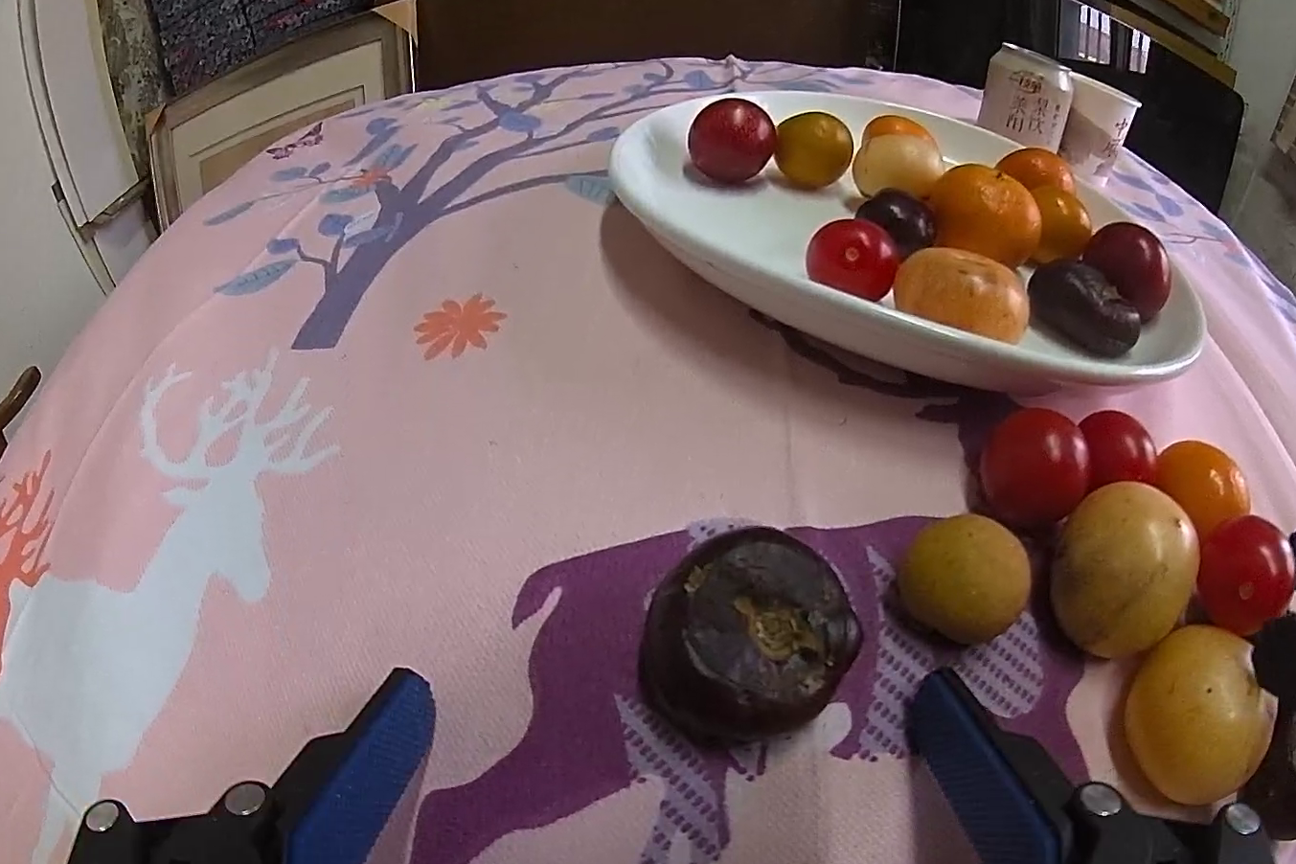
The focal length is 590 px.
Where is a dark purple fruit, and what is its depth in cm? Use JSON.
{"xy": [753, 631], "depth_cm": 10.0}
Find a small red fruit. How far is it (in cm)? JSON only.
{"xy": [731, 138], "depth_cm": 21.4}
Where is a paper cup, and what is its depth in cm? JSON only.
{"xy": [1099, 121], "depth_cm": 27.4}
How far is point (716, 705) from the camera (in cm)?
9.6
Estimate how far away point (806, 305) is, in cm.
13.9
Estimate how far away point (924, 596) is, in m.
0.113
